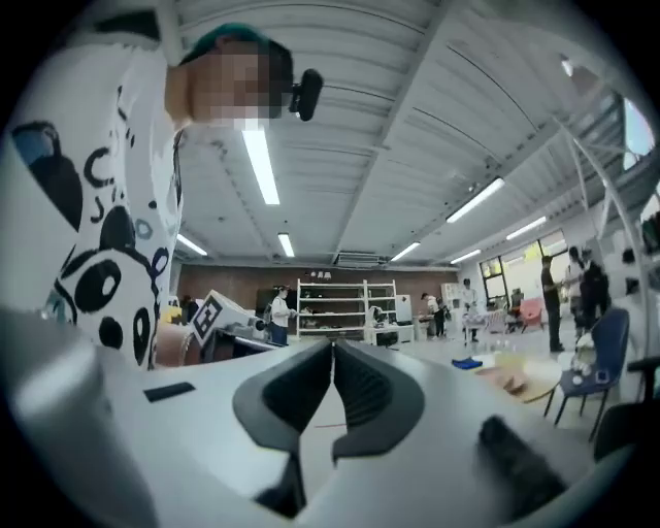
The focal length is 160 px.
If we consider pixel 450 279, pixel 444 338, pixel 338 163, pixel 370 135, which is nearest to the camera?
pixel 370 135

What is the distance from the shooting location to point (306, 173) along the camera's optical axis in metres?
2.03

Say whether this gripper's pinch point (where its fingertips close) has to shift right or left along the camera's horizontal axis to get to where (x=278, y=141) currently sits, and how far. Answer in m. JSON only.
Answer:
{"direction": "left", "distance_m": 0.639}

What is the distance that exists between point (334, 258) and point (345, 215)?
6.678 ft

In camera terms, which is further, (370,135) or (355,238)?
(355,238)

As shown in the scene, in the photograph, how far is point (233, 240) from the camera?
154.78 inches

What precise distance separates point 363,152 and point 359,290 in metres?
3.96

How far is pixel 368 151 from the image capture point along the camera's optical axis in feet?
5.50

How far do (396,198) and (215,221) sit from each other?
3838 mm

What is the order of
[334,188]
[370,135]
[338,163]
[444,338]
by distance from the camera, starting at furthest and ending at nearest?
[444,338] → [334,188] → [338,163] → [370,135]

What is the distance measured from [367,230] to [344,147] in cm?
221.6

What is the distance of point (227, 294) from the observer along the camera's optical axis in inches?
177.30

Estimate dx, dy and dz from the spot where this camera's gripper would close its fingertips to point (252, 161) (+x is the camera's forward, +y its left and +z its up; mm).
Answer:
(1216, 831, 1109)

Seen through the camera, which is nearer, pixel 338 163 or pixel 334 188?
pixel 338 163

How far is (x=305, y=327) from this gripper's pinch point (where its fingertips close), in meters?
4.64

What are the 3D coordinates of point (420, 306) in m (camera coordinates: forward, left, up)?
(4.972, -3.078, -1.535)

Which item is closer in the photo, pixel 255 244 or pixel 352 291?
pixel 255 244

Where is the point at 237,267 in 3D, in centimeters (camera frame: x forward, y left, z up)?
(488.3, 332.0, -14.2)

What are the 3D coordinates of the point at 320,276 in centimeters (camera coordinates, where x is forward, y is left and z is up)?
(471.6, 40.2, -41.1)

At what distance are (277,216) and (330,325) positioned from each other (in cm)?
334.8

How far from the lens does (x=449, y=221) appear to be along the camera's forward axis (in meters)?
2.42

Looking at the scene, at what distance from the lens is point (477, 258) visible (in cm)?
466.0

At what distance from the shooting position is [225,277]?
15.395 ft

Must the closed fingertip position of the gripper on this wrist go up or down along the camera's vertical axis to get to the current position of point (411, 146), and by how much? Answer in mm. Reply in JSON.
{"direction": "up", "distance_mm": 1511}

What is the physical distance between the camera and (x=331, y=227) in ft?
11.52

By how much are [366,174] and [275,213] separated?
191.7 centimetres

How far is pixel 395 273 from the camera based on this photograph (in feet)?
17.59
